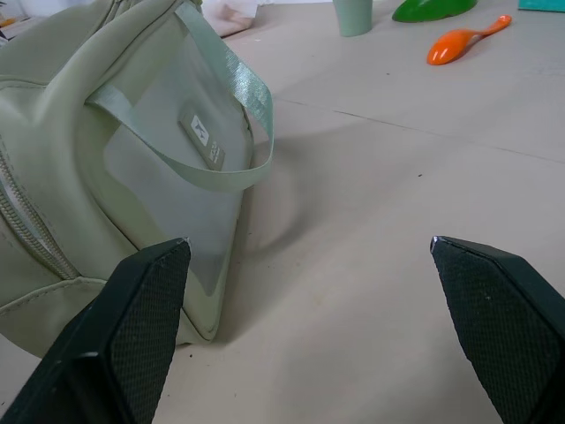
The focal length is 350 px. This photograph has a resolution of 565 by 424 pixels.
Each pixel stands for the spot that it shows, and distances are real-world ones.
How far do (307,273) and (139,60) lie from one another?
145 millimetres

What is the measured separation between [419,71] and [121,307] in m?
0.390

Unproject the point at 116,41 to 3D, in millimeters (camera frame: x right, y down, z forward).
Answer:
(-73, -76, 154)

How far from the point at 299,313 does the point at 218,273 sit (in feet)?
0.178

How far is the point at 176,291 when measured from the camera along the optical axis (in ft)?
0.289

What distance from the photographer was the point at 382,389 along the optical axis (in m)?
0.140

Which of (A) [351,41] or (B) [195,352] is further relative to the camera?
(A) [351,41]

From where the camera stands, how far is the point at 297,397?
6.01 inches

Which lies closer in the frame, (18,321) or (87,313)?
(87,313)

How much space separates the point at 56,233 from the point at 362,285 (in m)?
0.145

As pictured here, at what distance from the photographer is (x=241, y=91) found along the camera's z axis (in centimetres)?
25.6

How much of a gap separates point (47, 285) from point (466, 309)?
143 mm

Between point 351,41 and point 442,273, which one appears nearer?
point 442,273

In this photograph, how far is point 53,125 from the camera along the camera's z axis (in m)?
0.124

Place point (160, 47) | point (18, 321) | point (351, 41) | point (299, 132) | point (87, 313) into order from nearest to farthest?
point (87, 313) → point (18, 321) → point (160, 47) → point (299, 132) → point (351, 41)

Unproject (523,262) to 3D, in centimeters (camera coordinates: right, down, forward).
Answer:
(5.3, 1.1, 7.4)

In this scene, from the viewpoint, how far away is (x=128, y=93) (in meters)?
0.153

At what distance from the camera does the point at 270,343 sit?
178 mm

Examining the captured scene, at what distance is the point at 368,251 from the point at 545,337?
14.6 centimetres

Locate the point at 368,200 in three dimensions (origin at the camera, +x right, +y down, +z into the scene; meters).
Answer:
(0.062, -0.008, 0.239)

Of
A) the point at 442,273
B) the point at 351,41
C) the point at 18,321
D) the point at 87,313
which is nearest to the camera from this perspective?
the point at 87,313

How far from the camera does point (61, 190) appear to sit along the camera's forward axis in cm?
12.2

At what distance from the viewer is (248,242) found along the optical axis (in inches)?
9.42
